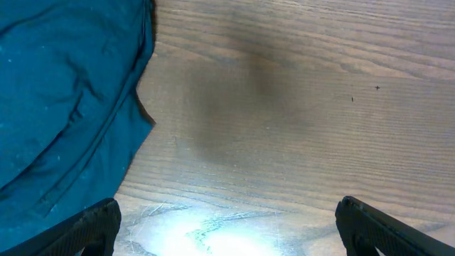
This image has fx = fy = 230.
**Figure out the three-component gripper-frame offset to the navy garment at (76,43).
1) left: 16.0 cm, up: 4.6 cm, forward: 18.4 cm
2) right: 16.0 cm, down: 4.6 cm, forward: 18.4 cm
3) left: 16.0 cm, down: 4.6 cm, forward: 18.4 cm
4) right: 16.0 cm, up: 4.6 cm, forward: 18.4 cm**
1

